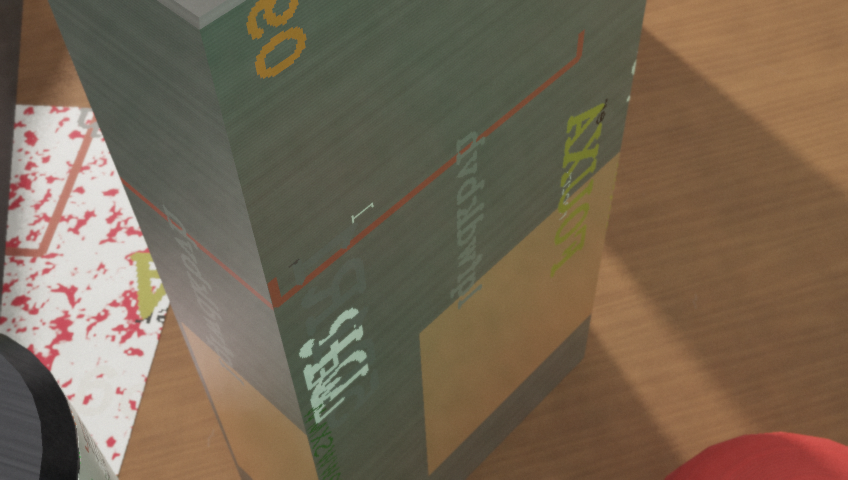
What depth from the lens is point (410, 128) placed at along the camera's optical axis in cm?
15.6

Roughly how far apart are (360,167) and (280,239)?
1.6 centimetres

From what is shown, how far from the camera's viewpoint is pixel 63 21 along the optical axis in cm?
14.3

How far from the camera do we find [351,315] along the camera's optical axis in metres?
0.175

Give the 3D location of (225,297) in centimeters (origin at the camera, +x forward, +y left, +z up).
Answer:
(17.0, 3.3, -1.0)

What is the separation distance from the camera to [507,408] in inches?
10.62

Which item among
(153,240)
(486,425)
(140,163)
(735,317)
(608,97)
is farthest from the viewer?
(735,317)

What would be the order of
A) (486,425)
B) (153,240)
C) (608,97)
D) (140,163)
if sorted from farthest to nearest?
(486,425)
(608,97)
(153,240)
(140,163)

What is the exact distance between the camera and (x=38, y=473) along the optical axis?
149mm

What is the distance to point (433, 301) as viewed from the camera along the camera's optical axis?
0.647 feet

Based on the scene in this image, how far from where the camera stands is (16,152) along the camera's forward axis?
35.8 cm

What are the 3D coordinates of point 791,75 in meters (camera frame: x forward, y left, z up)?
(0.370, -0.134, 0.060)

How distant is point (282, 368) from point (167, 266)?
31 mm

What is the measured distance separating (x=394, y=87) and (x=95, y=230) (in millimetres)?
216

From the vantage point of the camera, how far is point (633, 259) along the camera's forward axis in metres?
0.321

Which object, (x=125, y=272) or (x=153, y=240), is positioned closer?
(x=153, y=240)

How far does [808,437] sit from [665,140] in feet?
0.497

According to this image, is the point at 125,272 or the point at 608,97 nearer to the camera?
the point at 608,97

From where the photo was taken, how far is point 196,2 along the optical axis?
0.372 ft

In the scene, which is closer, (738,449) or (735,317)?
(738,449)

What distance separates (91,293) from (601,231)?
0.165 meters

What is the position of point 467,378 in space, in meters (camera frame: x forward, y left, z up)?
(0.235, -0.010, -0.032)

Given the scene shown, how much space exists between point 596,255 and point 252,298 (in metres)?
0.120
